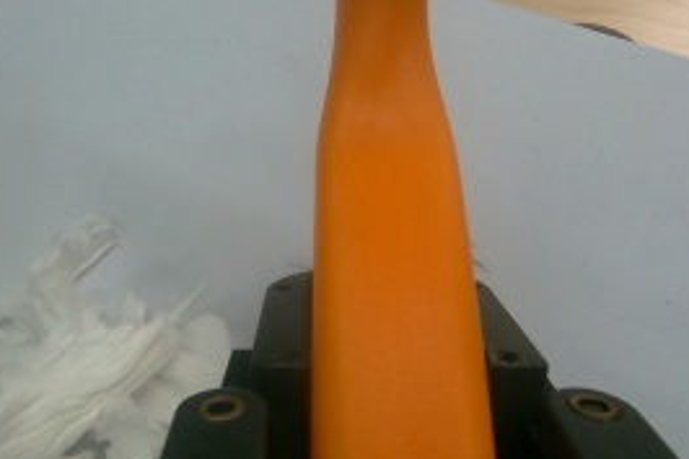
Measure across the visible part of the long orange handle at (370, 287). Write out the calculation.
Physical size ~ 2.3 cm
Endpoints: (314, 287), (472, 287)
Size in the image = 472 - 314 = 158 px
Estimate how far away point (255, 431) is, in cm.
6.8
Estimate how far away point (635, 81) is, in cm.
22.3
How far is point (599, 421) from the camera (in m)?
0.069
